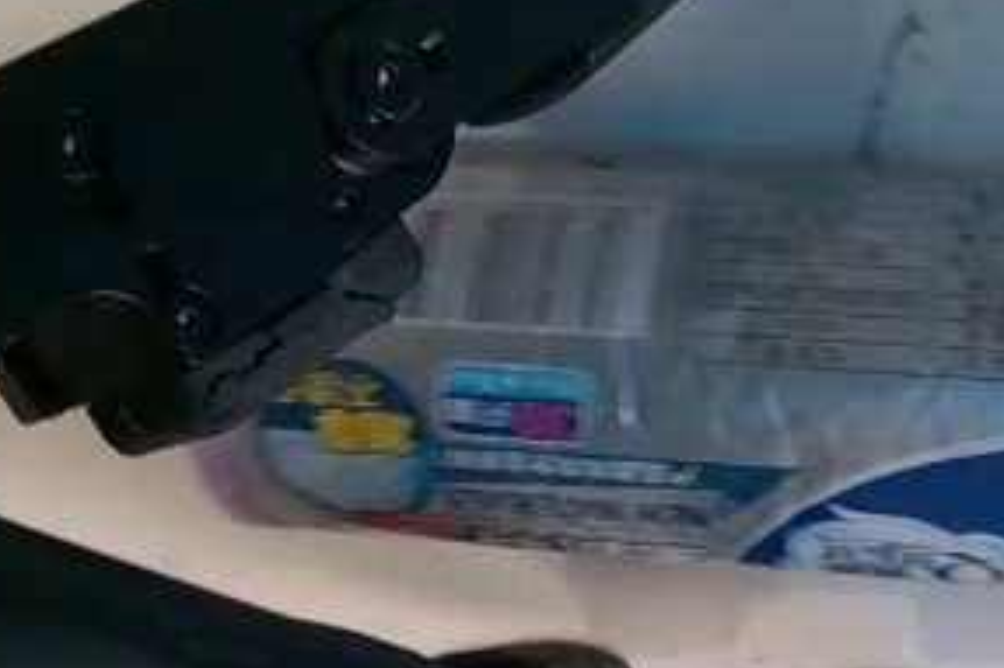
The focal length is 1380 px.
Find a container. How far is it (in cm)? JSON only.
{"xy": [778, 386], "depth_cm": 14.5}
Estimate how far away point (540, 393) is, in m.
0.149
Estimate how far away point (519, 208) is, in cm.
15.8
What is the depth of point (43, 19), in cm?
17.5
